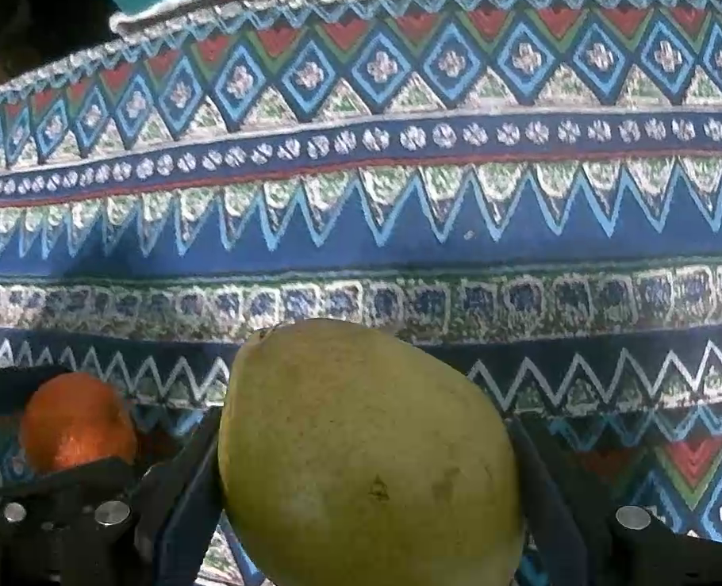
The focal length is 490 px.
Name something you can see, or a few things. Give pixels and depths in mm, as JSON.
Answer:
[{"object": "mango", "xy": [370, 484], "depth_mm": 79}]

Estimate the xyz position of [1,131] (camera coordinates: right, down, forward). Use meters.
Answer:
(-0.261, -0.117, 0.271)

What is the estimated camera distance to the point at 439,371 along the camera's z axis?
98 millimetres

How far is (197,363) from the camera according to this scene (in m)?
0.20

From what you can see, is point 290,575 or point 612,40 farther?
point 612,40

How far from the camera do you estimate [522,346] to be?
17.3 centimetres

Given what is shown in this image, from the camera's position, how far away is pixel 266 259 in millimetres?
210

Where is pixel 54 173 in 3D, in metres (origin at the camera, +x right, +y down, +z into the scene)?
(-0.191, -0.074, 0.255)

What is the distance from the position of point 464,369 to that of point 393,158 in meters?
0.10

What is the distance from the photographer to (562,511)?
7.5 cm

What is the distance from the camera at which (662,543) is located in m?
0.06

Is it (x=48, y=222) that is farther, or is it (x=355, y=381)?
(x=48, y=222)

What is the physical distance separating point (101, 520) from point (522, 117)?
211 millimetres

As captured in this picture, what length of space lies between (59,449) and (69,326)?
0.311ft

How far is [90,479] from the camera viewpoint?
0.13m

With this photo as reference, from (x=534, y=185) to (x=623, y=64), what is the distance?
8.2 centimetres

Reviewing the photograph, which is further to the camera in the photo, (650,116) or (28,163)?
(28,163)

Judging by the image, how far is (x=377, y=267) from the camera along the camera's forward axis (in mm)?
198
